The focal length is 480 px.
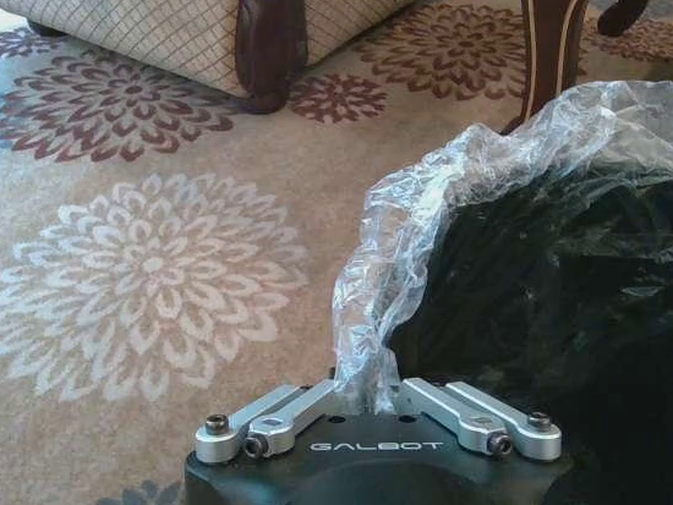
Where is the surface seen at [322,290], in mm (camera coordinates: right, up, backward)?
(-19, -54, -684)

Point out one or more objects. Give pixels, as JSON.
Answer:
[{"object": "clear plastic liner", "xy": [433, 208]}]

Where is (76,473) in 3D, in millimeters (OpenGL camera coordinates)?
(-278, -237, -507)

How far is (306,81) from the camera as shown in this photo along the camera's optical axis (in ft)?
3.68

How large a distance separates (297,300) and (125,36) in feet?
2.42

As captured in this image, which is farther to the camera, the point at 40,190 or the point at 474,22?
the point at 474,22

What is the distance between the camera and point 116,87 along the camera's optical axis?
110.6cm

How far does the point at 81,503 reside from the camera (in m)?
0.49

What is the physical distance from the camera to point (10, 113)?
40.71 inches

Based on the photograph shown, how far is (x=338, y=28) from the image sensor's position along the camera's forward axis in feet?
3.61

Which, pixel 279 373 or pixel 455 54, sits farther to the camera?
pixel 455 54

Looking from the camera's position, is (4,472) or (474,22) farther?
(474,22)

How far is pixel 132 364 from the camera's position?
23.66 inches

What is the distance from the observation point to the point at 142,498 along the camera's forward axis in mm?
490

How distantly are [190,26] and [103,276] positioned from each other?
1.645 feet

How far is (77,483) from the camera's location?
0.50 metres

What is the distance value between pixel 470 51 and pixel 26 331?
1130 mm

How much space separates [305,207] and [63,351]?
1.349ft
